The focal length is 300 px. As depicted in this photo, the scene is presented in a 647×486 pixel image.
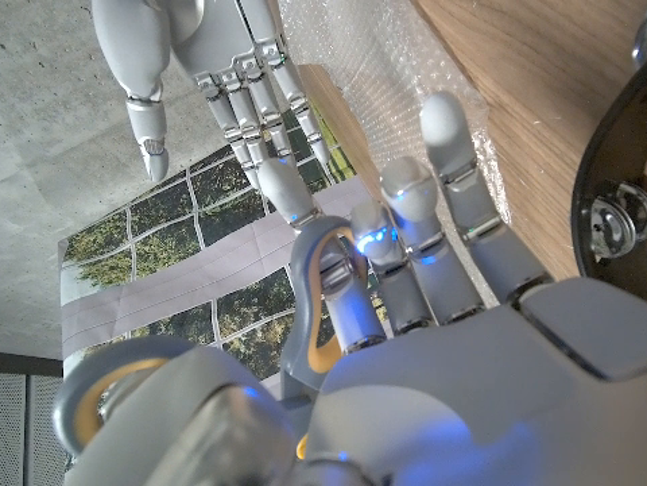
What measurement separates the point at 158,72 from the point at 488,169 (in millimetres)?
245

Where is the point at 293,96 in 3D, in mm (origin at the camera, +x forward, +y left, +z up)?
(278, 25, 121)

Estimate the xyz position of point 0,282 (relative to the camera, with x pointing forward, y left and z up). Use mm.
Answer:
(1139, 1064, -125)

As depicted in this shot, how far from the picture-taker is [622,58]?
0.453ft

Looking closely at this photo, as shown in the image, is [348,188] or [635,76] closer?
[635,76]

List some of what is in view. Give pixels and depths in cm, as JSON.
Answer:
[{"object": "tambourine", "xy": [635, 161], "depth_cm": 14.2}]

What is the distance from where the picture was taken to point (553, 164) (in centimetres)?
20.3

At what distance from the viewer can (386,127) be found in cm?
47.3

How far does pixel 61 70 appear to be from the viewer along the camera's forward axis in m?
0.780

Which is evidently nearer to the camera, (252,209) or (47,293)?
(252,209)

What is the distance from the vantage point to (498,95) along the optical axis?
0.227m

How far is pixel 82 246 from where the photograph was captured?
38.07 inches

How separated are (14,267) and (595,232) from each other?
150.8 centimetres

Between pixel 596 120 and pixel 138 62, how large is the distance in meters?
0.286

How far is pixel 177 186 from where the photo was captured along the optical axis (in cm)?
99.1

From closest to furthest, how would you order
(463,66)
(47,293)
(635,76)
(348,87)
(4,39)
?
(635,76) < (463,66) < (348,87) < (4,39) < (47,293)

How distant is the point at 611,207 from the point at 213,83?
0.294 meters

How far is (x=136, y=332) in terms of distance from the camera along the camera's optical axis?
2.511 feet
